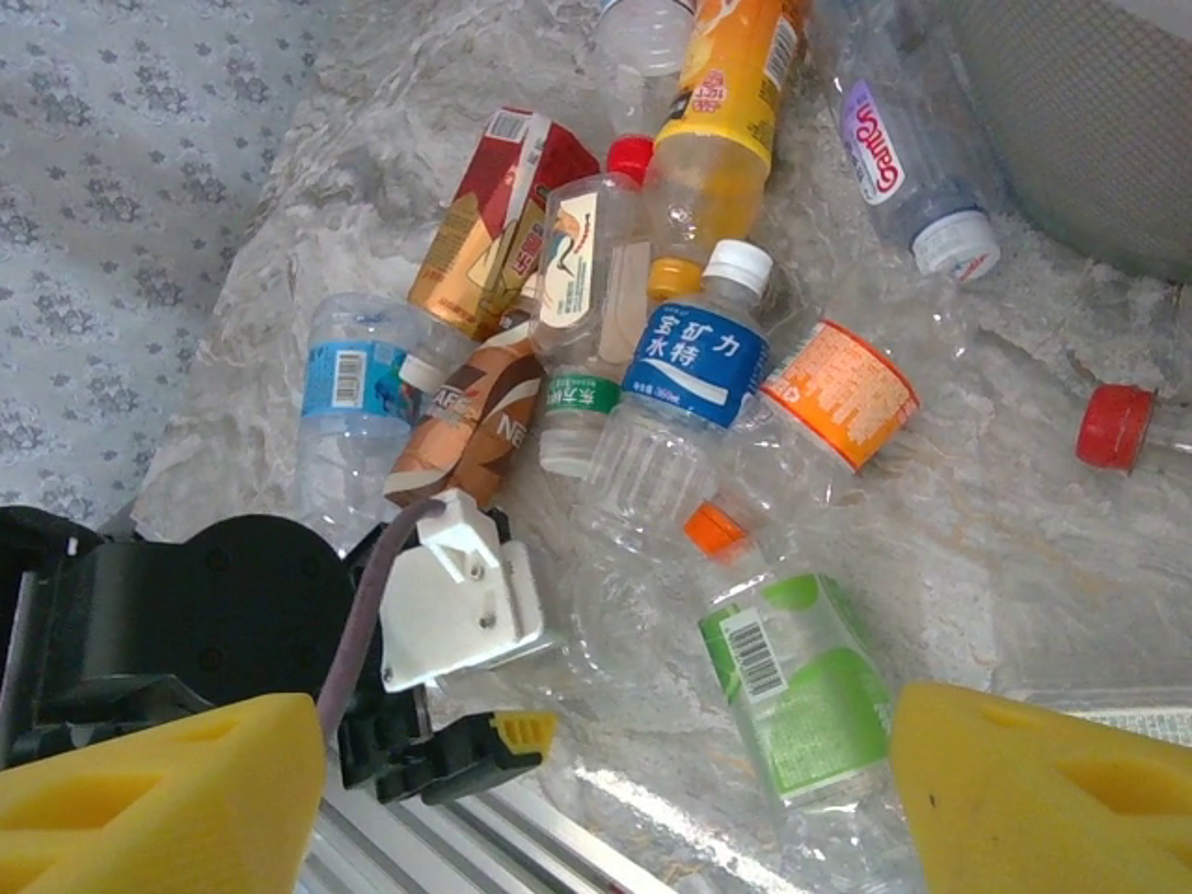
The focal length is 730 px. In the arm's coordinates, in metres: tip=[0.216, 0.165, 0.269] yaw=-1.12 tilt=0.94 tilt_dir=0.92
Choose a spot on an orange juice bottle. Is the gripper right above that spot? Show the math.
Orange juice bottle: pixel (710, 168)
Where the gripper would land: (935, 718)
Gap right in the picture ≈ -0.052 m
Gap up in the picture ≈ 0.263 m
Picture right, in the arm's axes = (cos(yaw), sin(yaw)) = (cos(-1.12), sin(-1.12)) = (0.436, -0.900)
Picture up, in the arm's axes = (-sin(yaw), cos(yaw)) = (0.900, 0.436)
Move = gap right × picture right + gap up × picture up = -0.052 × (0.436, -0.900) + 0.263 × (0.900, 0.436) = (0.214, 0.161) m
Target = tip + move = (0.216, 0.165) + (0.214, 0.161) = (0.430, 0.326) m
Distance to move = √(0.214² + 0.161²) = 0.268 m
Lined up (within 0.02 m)? 0.268 ≥ 0.02, so no
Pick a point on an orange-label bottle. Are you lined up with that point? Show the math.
Orange-label bottle: pixel (839, 386)
Where the gripper would land: (935, 718)
Gap right in the picture ≈ -0.006 m
Gap up in the picture ≈ 0.128 m
Picture right, in the arm's axes = (cos(yaw), sin(yaw)) = (cos(-1.12), sin(-1.12)) = (0.436, -0.900)
Picture up, in the arm's axes = (-sin(yaw), cos(yaw)) = (0.900, 0.436)
Move = gap right × picture right + gap up × picture up = -0.006 × (0.436, -0.900) + 0.128 × (0.900, 0.436) = (0.113, 0.061) m
Target = tip + move = (0.216, 0.165) + (0.113, 0.061) = (0.329, 0.226) m
Distance to move = √(0.113² + 0.061²) = 0.128 m
Lined up (within 0.02 m)? 0.128 ≥ 0.02, so no
